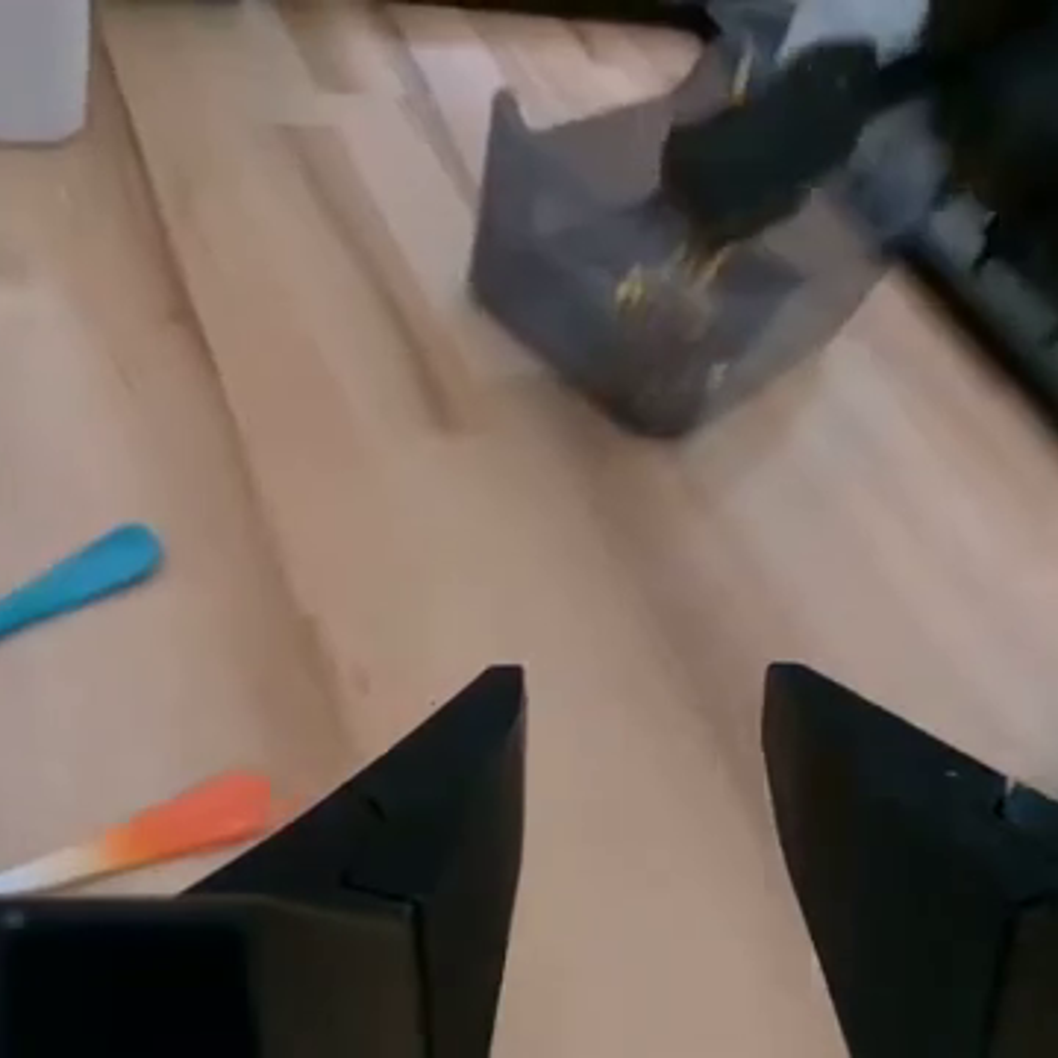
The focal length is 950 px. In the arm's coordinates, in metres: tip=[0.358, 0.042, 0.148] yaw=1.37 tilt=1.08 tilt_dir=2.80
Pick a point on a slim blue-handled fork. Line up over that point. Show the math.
Slim blue-handled fork: at (121, 556)
Where the gripper would land: (437, 1035)
Gap right in the image ~ -0.107 m
Gap up in the image ~ 0.120 m
Image right, in the arm's axes = (cos(yaw), sin(yaw)) = (cos(1.37), sin(1.37)) = (0.199, 0.980)
Image up, in the arm's axes = (-sin(yaw), cos(yaw)) = (-0.980, 0.199)
Move = gap right * image right + gap up * image up = -0.107 * (0.199, 0.980) + 0.120 * (-0.980, 0.199) = (-0.139, -0.081) m
Goal = tip + move = (0.358, 0.042) + (-0.139, -0.081) = (0.219, -0.039) m
Distance to move = sqrt((-0.139)**2 + (-0.081)**2) = 0.161 m
Lined up to begin with (within 0.02 m)? 0.161 >= 0.02, so no
